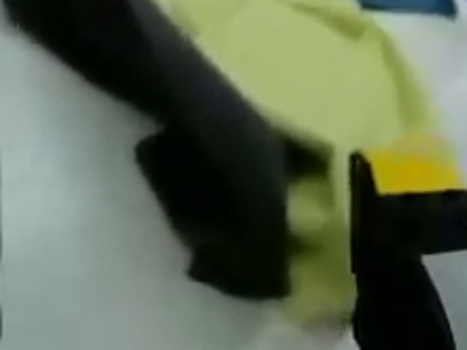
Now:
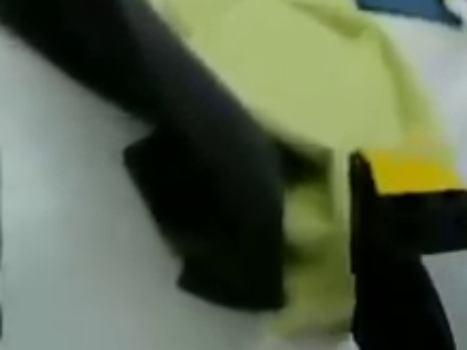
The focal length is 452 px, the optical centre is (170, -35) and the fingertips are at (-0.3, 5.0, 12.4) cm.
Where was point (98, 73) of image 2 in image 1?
[111, 72]
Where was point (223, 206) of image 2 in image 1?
[233, 205]
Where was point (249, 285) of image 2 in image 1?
[255, 273]
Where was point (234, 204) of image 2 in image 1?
[242, 202]
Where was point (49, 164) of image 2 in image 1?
[63, 161]
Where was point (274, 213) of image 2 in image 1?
[278, 206]
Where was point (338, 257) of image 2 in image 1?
[339, 252]
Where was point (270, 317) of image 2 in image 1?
[274, 304]
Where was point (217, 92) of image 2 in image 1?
[225, 91]
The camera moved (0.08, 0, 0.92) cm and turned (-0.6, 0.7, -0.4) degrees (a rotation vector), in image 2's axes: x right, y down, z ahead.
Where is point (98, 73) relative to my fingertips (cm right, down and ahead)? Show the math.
Same point in image 1: (111, 72)
Lens distortion: small
With the camera's turn undone = (111, 72) rotated by (0.6, -0.7, 0.4) degrees = (105, 67)
Parallax in x = 105 − 98 = 7 px, too small to triangulate
Depth by eye ≈ 20.8 cm
Right of the camera ≈ -3.4 cm
Down from the camera ≈ 5.1 cm
Offset = (right, down, depth) − fingertips = (-3.4, 5.1, 20.8) − (-0.3, 5.0, 12.4) = (-3.1, 0.1, 8.4) cm
Between the fingers? no
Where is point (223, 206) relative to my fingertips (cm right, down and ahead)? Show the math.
Same point in image 1: (233, 205)
Lens distortion: too large to triangulate
Depth by eye ≈ 14.3 cm
Right of the camera ≈ 1.9 cm
Down from the camera ≈ 8.6 cm
Offset = (right, down, depth) − fingertips = (1.9, 8.6, 14.3) − (-0.3, 5.0, 12.4) = (2.2, 3.6, 1.9) cm
Between the fingers? no
